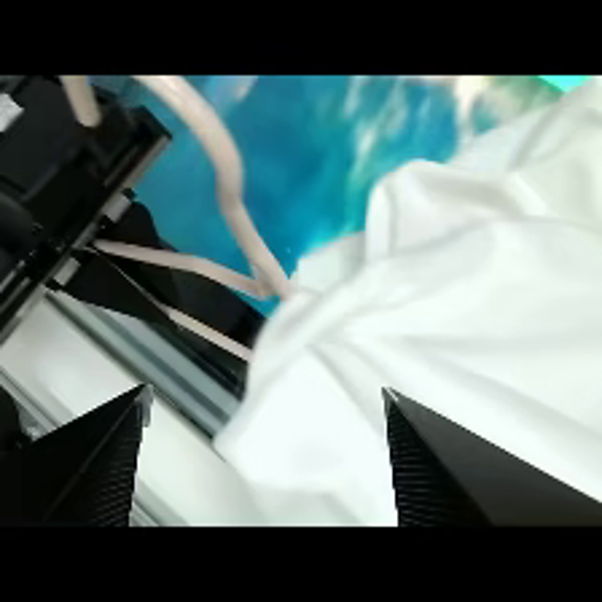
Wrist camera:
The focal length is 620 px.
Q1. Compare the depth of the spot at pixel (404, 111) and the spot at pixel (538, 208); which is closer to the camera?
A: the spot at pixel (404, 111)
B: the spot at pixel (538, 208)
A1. B

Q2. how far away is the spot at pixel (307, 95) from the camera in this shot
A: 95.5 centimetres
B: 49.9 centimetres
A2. B

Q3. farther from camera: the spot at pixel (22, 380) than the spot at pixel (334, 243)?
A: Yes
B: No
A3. A

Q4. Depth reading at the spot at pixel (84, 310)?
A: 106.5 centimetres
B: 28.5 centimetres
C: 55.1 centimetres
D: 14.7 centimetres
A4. C

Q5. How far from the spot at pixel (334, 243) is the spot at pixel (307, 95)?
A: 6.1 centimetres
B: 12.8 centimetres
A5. B

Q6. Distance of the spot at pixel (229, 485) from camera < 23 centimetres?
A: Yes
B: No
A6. B

